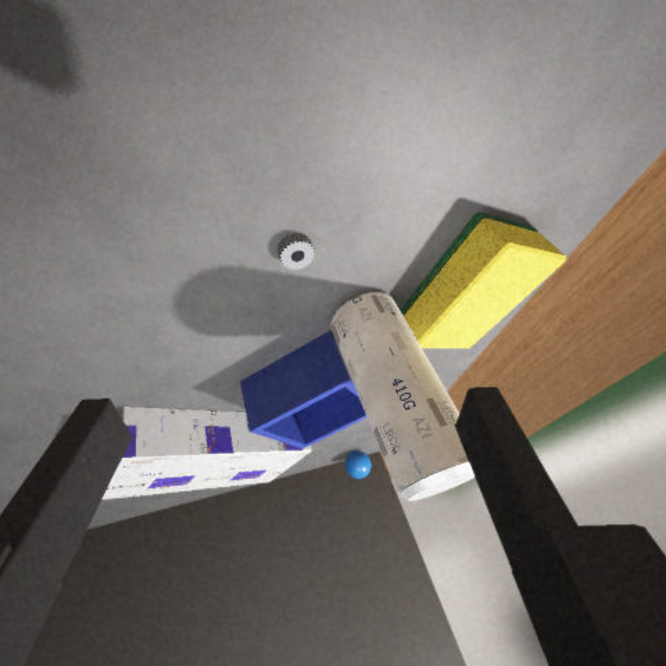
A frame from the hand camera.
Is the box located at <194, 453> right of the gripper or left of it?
left
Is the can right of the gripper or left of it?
right
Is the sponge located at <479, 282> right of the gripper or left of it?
right
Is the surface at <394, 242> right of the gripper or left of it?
right
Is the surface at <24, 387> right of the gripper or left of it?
left
